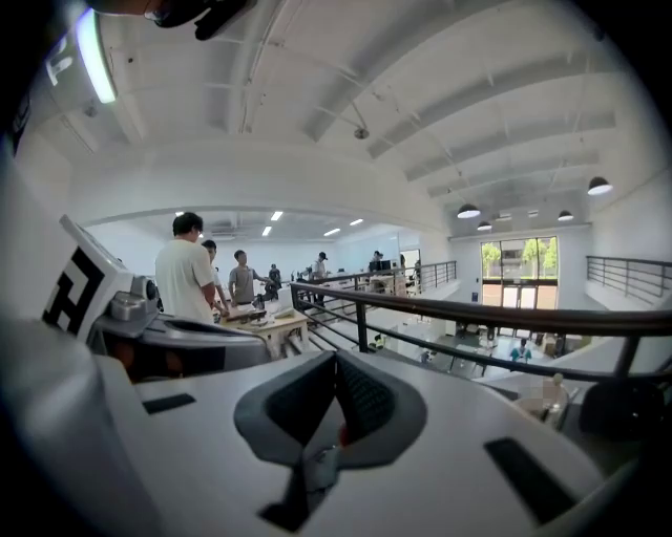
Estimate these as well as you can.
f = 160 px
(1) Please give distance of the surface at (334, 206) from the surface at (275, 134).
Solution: 1.57 meters
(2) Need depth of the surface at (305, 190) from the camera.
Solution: 2.33 meters
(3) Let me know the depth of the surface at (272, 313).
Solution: 1.58 meters
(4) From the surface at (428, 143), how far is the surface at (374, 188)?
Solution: 1.62 meters
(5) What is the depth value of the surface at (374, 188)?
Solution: 3.23 meters
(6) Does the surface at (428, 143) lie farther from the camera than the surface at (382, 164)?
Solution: no
